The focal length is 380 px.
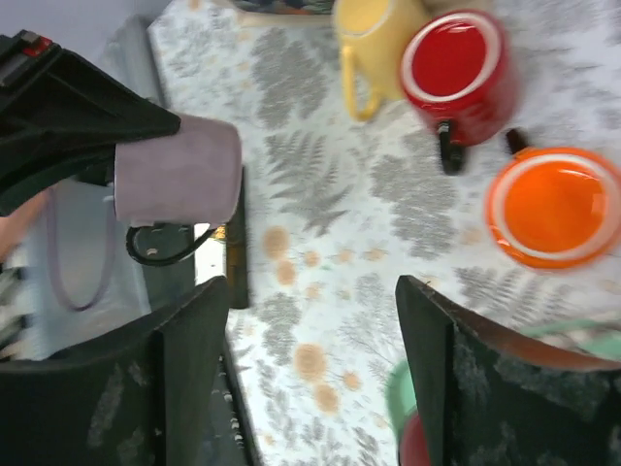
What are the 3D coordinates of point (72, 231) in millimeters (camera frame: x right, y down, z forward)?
(-469, -11, 730)

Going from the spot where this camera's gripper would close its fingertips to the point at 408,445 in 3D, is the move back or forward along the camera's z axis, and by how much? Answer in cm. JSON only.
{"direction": "forward", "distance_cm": 9.4}

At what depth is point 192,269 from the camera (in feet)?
1.775

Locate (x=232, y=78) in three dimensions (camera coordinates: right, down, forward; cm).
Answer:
(-11.6, -22.5, 53.6)

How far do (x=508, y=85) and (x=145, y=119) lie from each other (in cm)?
27.2

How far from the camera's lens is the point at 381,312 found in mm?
389

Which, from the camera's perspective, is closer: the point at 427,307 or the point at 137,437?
the point at 137,437

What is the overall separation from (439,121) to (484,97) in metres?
0.037

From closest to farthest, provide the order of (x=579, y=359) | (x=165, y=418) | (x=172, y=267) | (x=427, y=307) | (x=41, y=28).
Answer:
(x=579, y=359), (x=165, y=418), (x=427, y=307), (x=172, y=267), (x=41, y=28)

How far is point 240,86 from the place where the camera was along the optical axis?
1.725 ft

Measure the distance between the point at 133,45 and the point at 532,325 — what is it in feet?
2.446

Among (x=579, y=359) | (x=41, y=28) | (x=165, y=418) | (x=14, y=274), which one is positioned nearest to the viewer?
(x=579, y=359)

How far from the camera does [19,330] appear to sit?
0.808 metres

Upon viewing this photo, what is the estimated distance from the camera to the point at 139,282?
60.1cm

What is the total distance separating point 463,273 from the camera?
0.350 meters

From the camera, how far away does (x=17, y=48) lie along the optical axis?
221 millimetres

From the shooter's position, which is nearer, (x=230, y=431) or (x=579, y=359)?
(x=579, y=359)

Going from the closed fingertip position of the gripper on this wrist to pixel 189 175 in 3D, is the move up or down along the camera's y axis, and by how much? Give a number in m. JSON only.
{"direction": "up", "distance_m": 0.062}

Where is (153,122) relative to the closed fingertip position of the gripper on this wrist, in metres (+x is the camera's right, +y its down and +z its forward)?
(-0.105, -0.095, 0.102)

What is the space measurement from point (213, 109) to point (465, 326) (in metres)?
0.536

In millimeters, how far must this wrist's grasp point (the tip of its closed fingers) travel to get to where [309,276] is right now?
291

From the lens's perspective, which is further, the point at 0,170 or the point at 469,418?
the point at 0,170

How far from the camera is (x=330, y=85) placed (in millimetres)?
446

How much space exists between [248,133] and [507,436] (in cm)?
49.1

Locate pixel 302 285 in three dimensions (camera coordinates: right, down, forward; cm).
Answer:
(-1.4, 5.7, 44.3)

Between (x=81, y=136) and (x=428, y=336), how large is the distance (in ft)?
0.750

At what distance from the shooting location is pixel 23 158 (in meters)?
0.212
